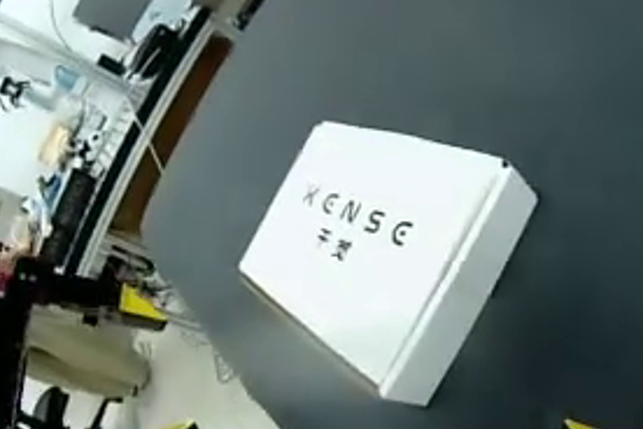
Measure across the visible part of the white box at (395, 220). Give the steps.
True size ≈ 13.4 cm
Edges: (326, 346), (438, 144)
Size in the image = √((438 − 326)² + (346 − 144)²) = 231 px
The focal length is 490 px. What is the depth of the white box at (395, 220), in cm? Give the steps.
Depth = focal length × true size / size in the image = 490 × 13.4 / 231 = 28.4 cm
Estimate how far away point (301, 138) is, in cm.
48.0
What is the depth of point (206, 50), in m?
1.39
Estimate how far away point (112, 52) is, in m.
2.64
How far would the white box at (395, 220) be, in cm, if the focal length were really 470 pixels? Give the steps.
Depth = focal length × true size / size in the image = 470 × 13.4 / 231 = 27.3 cm
